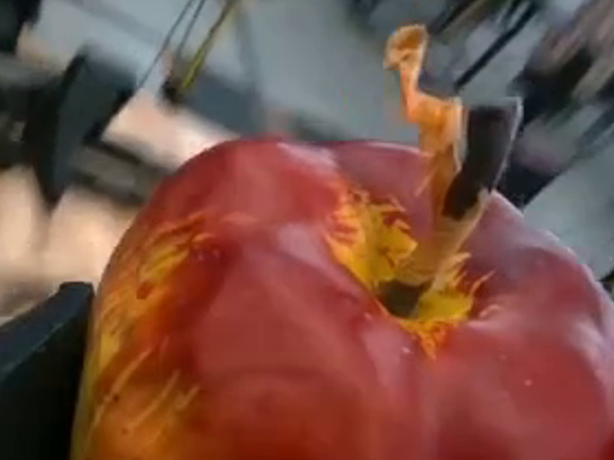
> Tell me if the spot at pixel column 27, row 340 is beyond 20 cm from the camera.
No.
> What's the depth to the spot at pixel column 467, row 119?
Its depth is about 8.4 cm.
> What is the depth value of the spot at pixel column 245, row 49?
Somewhere near 315.2 cm.
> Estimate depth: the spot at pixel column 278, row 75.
321.1 cm or so.
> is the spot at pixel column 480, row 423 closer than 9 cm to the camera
Yes.
